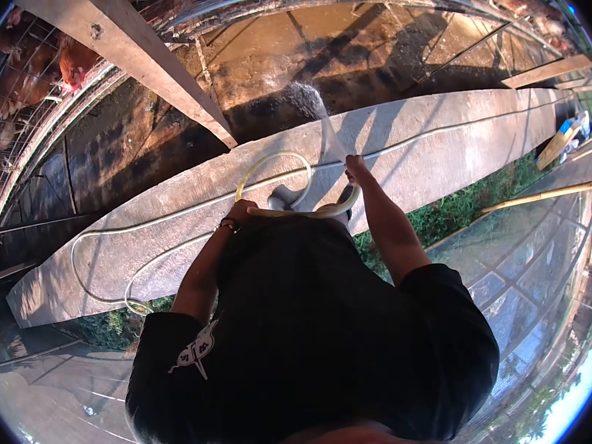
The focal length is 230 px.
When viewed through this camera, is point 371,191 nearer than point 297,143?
Yes

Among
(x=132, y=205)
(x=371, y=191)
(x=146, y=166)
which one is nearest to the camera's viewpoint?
(x=371, y=191)

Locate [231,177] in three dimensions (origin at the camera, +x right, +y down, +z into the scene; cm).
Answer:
(-38.4, -26.7, 130.6)

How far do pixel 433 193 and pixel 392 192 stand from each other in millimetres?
335

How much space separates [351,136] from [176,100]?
1080 millimetres

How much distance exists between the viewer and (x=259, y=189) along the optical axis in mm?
1334

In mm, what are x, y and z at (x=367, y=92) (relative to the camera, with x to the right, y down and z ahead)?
(623, -1094, 1636)

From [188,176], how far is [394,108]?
1.381 metres

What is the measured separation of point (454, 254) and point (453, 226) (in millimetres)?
348

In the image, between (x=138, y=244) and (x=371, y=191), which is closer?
(x=371, y=191)

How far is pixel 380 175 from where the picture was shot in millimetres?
1408

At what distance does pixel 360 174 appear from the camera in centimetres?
55.1

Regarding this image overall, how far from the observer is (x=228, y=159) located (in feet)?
4.157

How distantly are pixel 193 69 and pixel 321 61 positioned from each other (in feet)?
3.846

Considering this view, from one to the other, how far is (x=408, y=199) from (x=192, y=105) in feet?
4.664

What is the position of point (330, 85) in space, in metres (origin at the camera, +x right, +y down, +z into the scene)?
(0.301, -1.144, 1.658)

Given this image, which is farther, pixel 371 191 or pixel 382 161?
pixel 382 161

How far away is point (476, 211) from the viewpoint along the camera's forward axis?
2.110m

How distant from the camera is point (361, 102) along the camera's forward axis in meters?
1.653

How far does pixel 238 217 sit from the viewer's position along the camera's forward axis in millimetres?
589

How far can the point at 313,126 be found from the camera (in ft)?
4.174

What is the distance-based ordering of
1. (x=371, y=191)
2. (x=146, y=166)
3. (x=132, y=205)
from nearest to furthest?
1. (x=371, y=191)
2. (x=132, y=205)
3. (x=146, y=166)

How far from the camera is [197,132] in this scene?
165.4cm
